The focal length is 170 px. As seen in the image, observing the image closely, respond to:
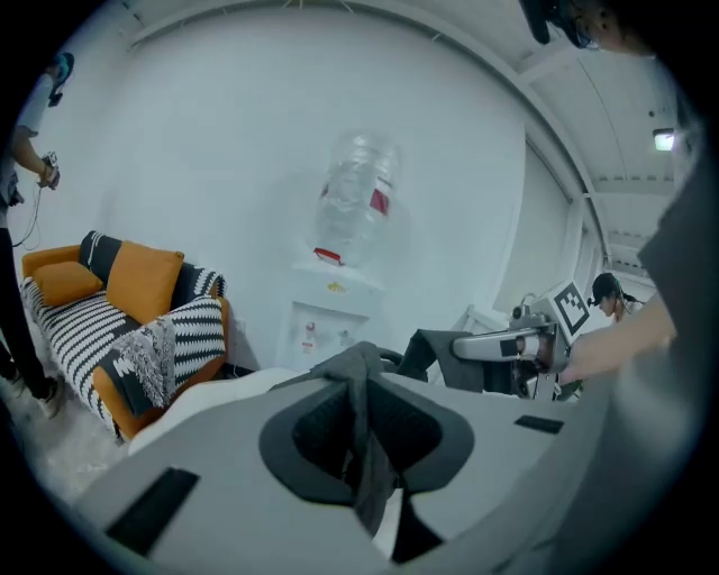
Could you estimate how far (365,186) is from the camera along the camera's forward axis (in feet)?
1.527

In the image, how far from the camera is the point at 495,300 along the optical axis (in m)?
1.039

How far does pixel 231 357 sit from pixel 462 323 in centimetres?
146.0

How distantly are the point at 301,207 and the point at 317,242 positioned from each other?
0.305 metres

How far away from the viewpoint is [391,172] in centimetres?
49.0

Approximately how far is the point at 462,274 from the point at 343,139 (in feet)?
3.004

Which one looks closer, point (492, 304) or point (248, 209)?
point (248, 209)

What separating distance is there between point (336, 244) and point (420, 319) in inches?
27.02

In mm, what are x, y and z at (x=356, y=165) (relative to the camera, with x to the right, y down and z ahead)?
(-5, -366, 449)

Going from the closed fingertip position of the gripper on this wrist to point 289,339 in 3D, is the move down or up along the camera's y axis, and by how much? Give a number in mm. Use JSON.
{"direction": "down", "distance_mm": 120}

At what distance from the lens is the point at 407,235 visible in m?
0.809

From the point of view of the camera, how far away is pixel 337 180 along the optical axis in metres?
0.469

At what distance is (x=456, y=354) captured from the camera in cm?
17.0

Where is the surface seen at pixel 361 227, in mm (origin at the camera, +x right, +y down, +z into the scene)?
(8, -182, 502)

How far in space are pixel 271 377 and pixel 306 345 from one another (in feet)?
0.511

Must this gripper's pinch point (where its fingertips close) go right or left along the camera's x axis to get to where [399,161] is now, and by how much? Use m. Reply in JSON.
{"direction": "right", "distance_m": 0.139}

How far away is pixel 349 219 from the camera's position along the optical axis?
0.488 metres

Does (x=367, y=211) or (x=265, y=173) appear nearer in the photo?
(x=367, y=211)

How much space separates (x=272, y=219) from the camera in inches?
27.76

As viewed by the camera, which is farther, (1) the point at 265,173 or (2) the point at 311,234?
(1) the point at 265,173

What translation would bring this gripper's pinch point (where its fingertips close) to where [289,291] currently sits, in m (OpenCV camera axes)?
(-0.208, -0.040, 0.361)

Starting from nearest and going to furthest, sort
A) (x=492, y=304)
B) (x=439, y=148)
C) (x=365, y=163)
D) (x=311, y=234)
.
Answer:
1. (x=365, y=163)
2. (x=311, y=234)
3. (x=439, y=148)
4. (x=492, y=304)

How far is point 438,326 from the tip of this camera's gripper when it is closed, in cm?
101.7

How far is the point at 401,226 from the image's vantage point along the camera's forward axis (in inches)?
31.22

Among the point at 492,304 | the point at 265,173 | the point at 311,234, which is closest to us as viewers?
the point at 311,234

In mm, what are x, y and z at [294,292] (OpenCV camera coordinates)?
(-183, 16, 473)

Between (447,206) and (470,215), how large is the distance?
0.564ft
